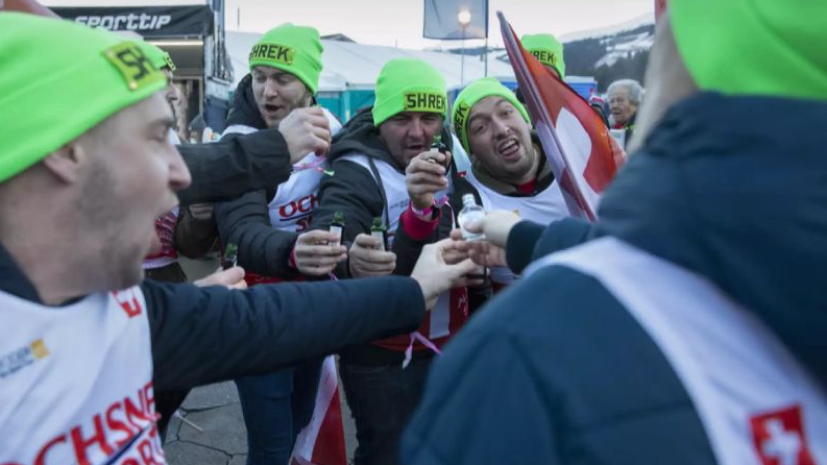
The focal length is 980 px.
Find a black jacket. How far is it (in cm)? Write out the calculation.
Position in the image: (368, 205)
Edge pixels: (356, 114), (393, 362)
Size in the image = sqrt((393 - 356)^2 + (362 - 114)^2) = 251 px
True size ≈ 69.1 cm
Distance from the camera = focal length * true size / size in the image = 980 * 69.1 / 251 = 269.8 cm
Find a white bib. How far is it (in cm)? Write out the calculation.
Position in the image: (393, 223)
Edge pixels: (366, 154), (445, 336)
Size in the image = sqrt((445 - 366)^2 + (336 - 154)^2) = 198 px
True size ≈ 55.1 cm
Distance from the camera = focal length * true size / size in the image = 980 * 55.1 / 198 = 272.7 cm
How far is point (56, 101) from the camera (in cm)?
161.5
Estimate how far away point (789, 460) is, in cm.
124.9
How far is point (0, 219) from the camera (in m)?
1.63
